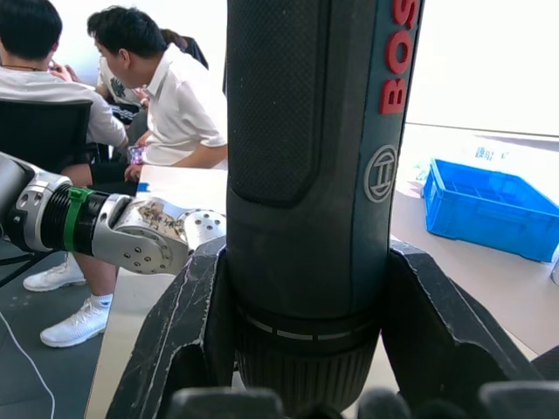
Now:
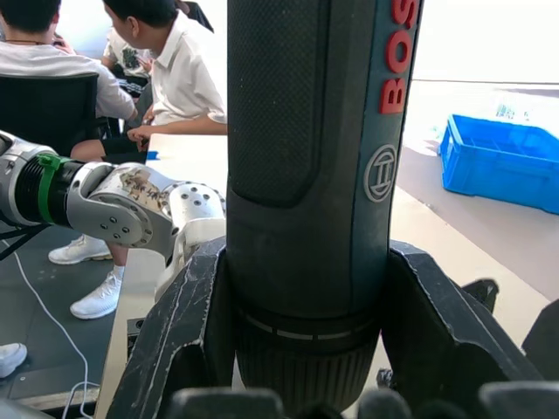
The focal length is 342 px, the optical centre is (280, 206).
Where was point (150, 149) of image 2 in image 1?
[141, 181]
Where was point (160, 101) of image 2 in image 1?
[150, 130]
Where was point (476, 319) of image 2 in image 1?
on the gripper
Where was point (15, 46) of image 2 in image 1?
[11, 71]
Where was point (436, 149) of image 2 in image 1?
[419, 191]
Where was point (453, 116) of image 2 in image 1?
[436, 161]
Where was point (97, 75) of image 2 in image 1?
[91, 102]
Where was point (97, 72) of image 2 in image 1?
[91, 100]
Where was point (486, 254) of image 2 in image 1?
hidden
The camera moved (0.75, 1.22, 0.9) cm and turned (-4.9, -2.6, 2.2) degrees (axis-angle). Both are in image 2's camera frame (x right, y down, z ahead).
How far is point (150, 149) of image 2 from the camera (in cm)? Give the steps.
Match in image 1: (141, 181)
Lens distortion: small
With the camera's turn undone = (141, 181) rotated by (4.9, 2.6, -2.2) degrees = (156, 157)
Parallax in y = 157 − 149 = 8 px, too small to triangulate
Depth by eye ≈ 61.7 cm
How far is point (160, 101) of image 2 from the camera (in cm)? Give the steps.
Match in image 1: (150, 130)
Lens distortion: small
With the camera's turn undone = (150, 130) rotated by (4.9, 2.6, -2.2) degrees = (161, 105)
Parallax in y = 105 − 101 = 4 px, too small to triangulate
Depth by eye ≈ 108.7 cm
